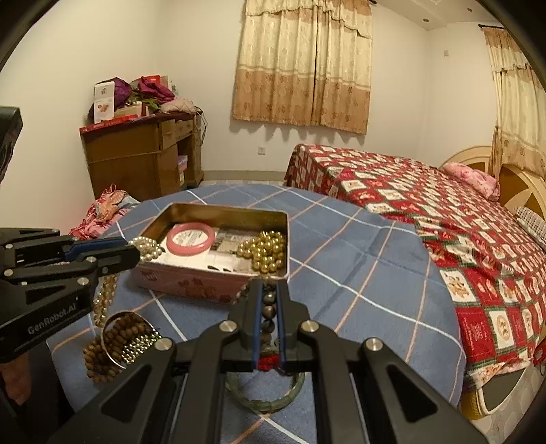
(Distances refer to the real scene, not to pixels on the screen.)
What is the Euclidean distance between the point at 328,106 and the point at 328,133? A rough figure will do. 0.34 m
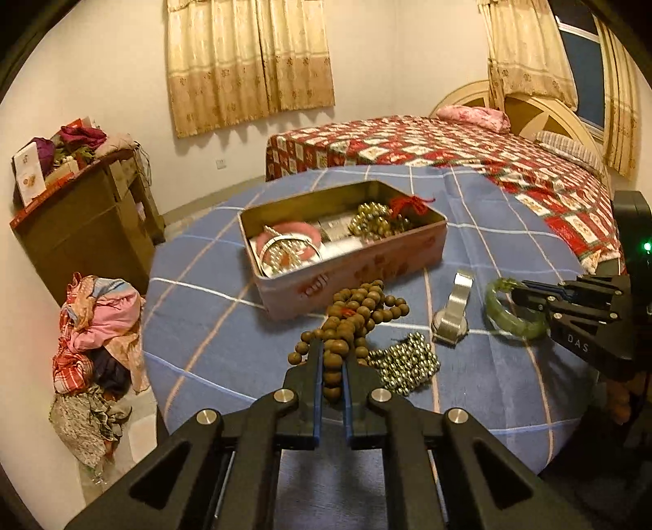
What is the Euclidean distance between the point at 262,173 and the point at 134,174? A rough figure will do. 1.26 m
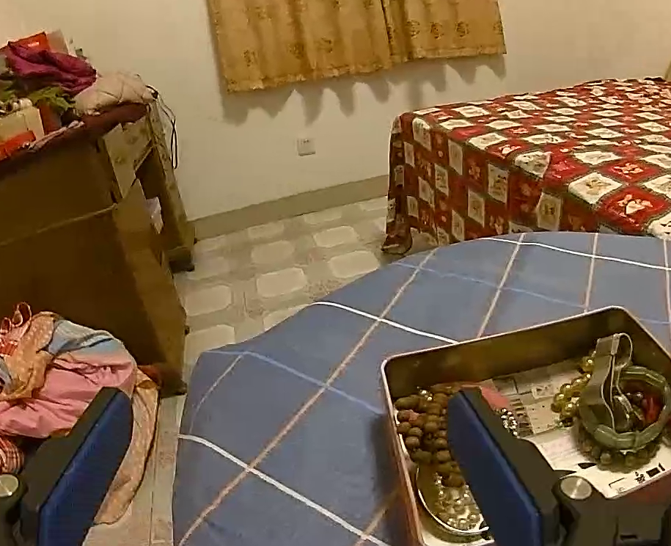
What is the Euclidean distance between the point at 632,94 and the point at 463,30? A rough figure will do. 1.04 m
